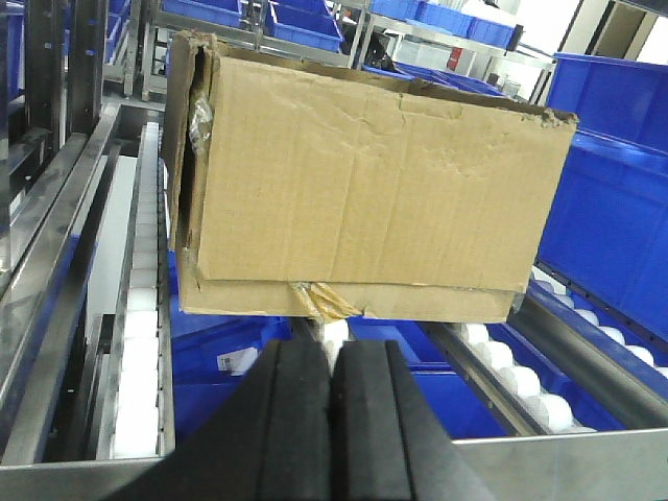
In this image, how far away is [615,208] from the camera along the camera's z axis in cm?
66.0

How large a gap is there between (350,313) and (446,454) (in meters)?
0.358

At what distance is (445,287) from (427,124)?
0.154 metres

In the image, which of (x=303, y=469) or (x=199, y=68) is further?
(x=199, y=68)

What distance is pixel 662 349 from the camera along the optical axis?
0.587 metres

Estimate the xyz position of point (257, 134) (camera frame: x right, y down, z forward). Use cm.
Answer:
(-4.5, -6.5, 36.0)

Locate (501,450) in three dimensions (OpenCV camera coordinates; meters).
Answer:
(0.105, 0.131, 0.303)

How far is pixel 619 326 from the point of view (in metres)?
0.633

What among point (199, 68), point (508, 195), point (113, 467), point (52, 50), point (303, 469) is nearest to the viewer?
point (303, 469)

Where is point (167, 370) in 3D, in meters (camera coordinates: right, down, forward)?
(-0.106, 0.098, 0.356)

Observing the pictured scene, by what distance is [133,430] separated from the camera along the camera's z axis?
0.954 feet

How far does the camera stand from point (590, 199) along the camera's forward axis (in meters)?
0.704

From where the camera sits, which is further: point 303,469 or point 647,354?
point 647,354

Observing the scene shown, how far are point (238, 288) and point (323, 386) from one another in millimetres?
321

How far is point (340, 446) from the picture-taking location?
0.077m

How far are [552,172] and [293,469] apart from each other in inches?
17.55

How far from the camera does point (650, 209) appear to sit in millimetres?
612

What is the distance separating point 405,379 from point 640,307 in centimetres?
62.7

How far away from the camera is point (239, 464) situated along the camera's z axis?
6.9 centimetres

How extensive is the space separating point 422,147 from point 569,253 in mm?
449

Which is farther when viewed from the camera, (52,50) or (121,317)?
(52,50)

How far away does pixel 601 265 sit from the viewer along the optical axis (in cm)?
67.5

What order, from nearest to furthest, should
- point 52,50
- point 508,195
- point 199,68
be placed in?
point 199,68, point 508,195, point 52,50
